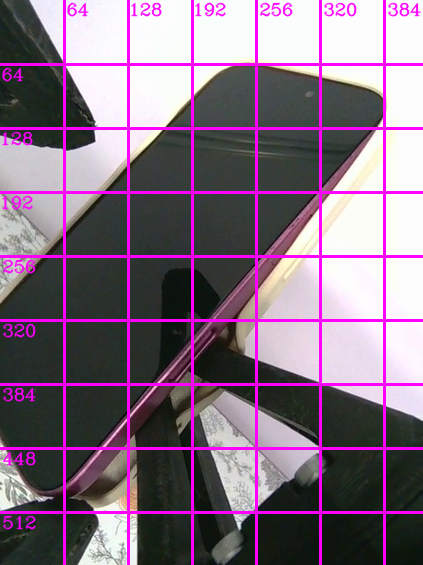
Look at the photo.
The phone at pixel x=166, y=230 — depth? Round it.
Maybe 0.12 metres.
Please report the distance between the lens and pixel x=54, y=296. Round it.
I'd say 0.12 metres.
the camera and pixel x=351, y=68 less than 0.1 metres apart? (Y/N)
N
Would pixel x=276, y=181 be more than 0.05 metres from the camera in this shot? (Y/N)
Y
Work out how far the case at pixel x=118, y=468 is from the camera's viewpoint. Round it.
Depth: 0.10 metres.
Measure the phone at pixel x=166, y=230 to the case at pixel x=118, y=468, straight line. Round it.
roughly 0.07 metres
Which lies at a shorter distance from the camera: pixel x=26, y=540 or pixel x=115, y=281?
Pixel x=26, y=540 is nearer the lens.
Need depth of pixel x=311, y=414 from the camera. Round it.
It's 0.07 metres away.
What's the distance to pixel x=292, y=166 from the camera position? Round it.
Roughly 0.11 metres from the viewpoint.
